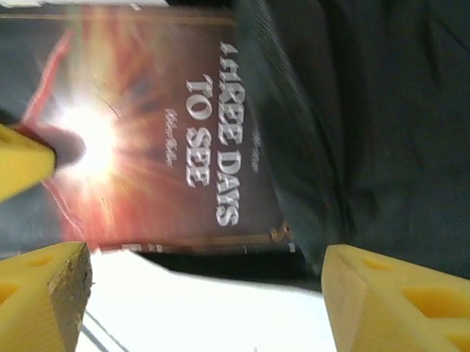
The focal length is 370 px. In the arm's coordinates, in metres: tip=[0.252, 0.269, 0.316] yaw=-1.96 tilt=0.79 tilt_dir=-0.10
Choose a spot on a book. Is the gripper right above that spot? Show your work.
Book: pixel (156, 137)
Going straight down, the gripper lands at: (271, 245)
Gap right in the picture ≈ -0.057 m
Gap up in the picture ≈ 0.059 m
Picture right, in the arm's axes = (cos(yaw), sin(yaw)) = (cos(-1.96), sin(-1.96)) = (-0.379, -0.925)
Picture up, in the arm's axes = (-sin(yaw), cos(yaw)) = (0.925, -0.379)
Move = gap right * picture right + gap up * picture up = -0.057 * (-0.379, -0.925) + 0.059 * (0.925, -0.379) = (0.076, 0.030) m
Goal = tip + move = (0.252, 0.269) + (0.076, 0.030) = (0.328, 0.299) m
Distance to move = sqrt(0.076^2 + 0.030^2) = 0.082 m
Lined up (within 0.02 m)? 0.082 >= 0.02, so no
